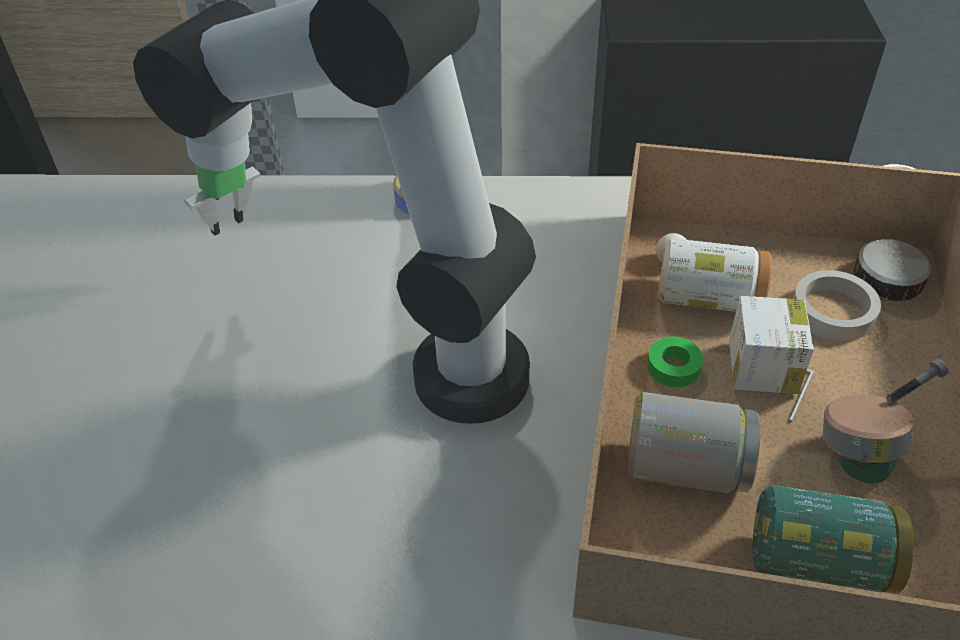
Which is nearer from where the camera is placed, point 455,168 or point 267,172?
point 455,168

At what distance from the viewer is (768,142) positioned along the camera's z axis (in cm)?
241.2

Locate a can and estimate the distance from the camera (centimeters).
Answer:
(893,269), 112.7 centimeters

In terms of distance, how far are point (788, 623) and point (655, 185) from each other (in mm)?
614

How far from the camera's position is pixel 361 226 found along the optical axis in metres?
1.268

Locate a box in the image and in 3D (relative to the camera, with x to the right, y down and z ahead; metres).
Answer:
[770, 344], at (0.311, 0.026, 0.986)

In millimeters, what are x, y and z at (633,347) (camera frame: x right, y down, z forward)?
(182, 33, 1093)

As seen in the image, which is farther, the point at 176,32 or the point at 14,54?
the point at 14,54

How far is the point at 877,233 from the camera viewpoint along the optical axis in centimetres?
120.4

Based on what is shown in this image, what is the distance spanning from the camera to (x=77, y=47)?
2.961 metres

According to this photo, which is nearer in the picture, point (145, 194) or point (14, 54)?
point (145, 194)

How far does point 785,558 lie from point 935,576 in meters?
0.169

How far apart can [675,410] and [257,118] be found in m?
1.837

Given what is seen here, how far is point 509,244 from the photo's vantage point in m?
0.922

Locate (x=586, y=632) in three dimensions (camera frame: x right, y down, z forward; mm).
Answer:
(98, 287, 848)

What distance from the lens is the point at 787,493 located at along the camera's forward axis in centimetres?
84.9

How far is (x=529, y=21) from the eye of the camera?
2.467 m

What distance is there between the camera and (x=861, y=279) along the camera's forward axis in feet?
3.713

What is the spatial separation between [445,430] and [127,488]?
0.341 metres
